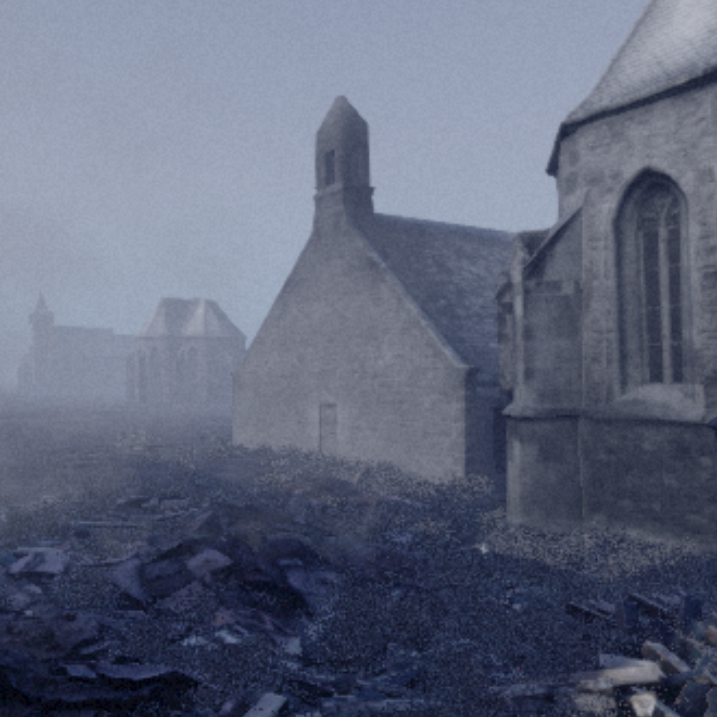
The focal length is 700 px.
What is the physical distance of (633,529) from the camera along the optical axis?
12468 millimetres

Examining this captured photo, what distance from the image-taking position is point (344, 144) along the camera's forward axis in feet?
81.4

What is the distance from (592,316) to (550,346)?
85 centimetres

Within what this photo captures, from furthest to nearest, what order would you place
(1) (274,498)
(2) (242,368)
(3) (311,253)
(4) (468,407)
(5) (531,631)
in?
(2) (242,368)
(3) (311,253)
(4) (468,407)
(1) (274,498)
(5) (531,631)

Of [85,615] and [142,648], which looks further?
[85,615]

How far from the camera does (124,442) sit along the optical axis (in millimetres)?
31123

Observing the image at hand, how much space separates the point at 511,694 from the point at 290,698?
193 cm

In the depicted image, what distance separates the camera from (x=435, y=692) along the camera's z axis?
19.5 feet

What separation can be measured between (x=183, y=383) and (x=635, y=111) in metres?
67.5

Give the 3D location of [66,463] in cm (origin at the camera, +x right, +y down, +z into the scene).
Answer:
(-959, 347, 2139)

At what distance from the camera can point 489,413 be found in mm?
20053

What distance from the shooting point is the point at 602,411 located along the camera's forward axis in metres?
12.7

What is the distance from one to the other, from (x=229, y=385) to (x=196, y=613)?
2731 inches

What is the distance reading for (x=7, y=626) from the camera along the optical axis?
6554mm

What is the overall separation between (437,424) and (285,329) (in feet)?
29.9

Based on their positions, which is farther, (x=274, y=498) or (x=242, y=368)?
(x=242, y=368)

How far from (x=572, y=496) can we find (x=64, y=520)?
9.23m

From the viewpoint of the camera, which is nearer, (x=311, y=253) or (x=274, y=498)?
(x=274, y=498)

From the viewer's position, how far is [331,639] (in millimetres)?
7028

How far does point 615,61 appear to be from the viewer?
13.6 meters

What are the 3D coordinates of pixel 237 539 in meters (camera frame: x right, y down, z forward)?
(-1.73, 2.54, 9.52)

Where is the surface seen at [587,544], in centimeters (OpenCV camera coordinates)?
(345, 292, 1158)

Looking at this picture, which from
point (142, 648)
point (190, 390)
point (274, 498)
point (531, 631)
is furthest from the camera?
point (190, 390)
